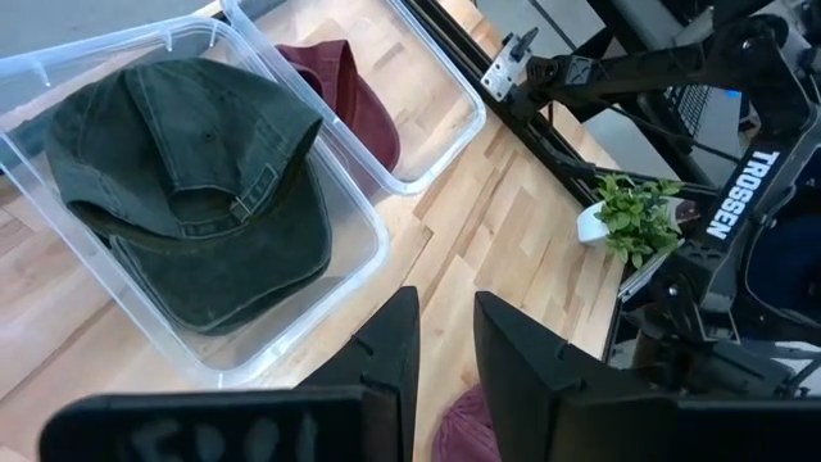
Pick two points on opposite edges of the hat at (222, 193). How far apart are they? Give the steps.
Real span ≈ 22.9 cm
Opposite edges: (113, 73), (305, 284)
Span in pixels = √((305 − 113)² + (284 − 73)²) = 285 px
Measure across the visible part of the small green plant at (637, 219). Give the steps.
Real span ≈ 12.6 cm
Opposite edges: (633, 264), (641, 185)
Span in pixels = √((641 − 633)² + (264 − 185)²) = 79 px
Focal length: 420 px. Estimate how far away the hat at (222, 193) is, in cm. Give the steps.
Distance from the camera = focal length × real span ÷ span in pixels = 420 × 22.9 ÷ 285 = 33.7 cm
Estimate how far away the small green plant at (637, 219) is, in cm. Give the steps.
Distance from the camera = focal length × real span ÷ span in pixels = 420 × 12.6 ÷ 79 = 67.0 cm
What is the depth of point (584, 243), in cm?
75.0
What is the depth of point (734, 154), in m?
1.057
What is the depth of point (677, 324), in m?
0.424
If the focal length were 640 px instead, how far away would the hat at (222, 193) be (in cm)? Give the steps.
Distance from the camera = focal length × real span ÷ span in pixels = 640 × 22.9 ÷ 285 = 51.4 cm
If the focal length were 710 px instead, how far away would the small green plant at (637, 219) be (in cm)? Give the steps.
Distance from the camera = focal length × real span ÷ span in pixels = 710 × 12.6 ÷ 79 = 113.2 cm
